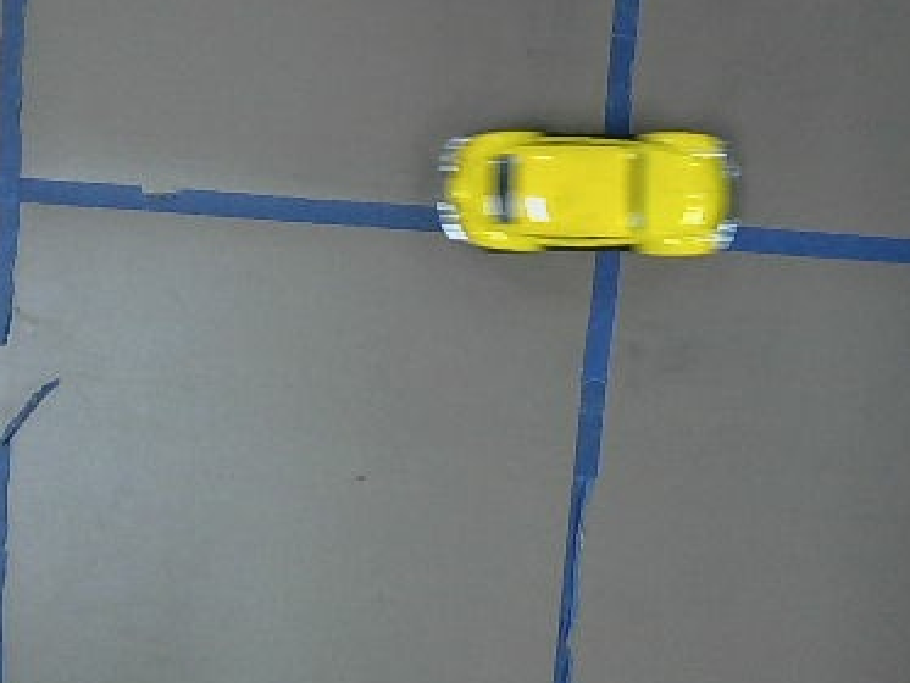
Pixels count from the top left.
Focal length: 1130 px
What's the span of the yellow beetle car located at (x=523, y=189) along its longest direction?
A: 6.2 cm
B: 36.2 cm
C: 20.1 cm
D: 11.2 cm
D
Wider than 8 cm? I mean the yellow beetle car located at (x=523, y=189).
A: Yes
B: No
B
